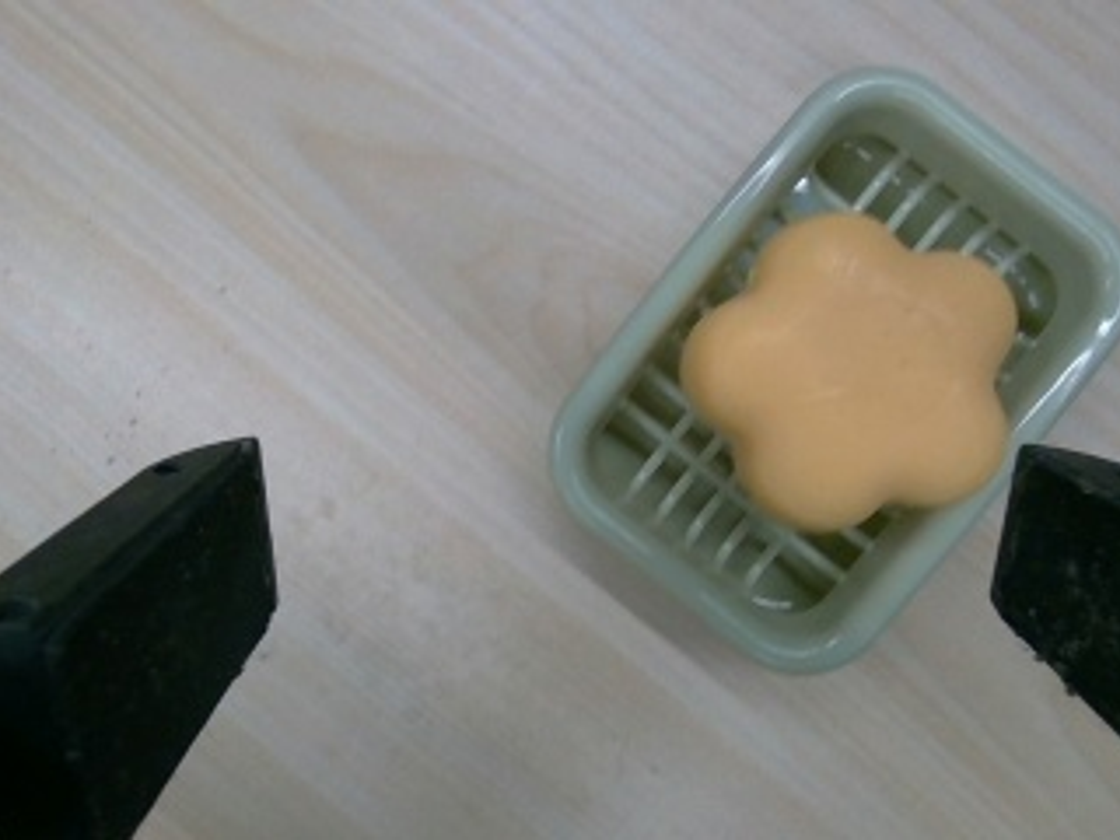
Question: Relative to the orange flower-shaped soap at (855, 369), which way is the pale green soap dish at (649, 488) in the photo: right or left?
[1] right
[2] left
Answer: 2

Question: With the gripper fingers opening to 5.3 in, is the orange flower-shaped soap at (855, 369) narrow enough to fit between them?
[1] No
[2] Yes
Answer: 2

